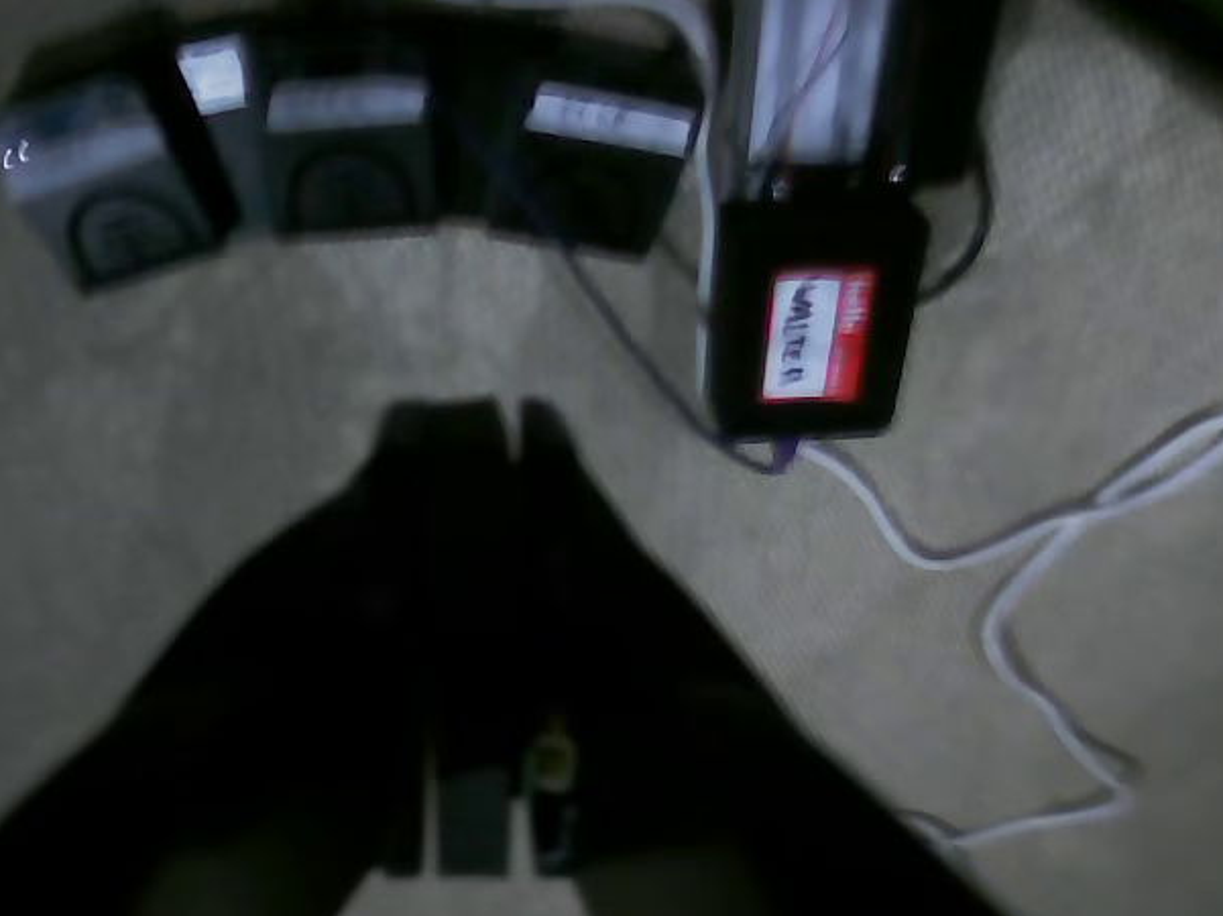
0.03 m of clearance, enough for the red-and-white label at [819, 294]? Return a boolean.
false
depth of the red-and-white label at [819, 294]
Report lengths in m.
0.559 m
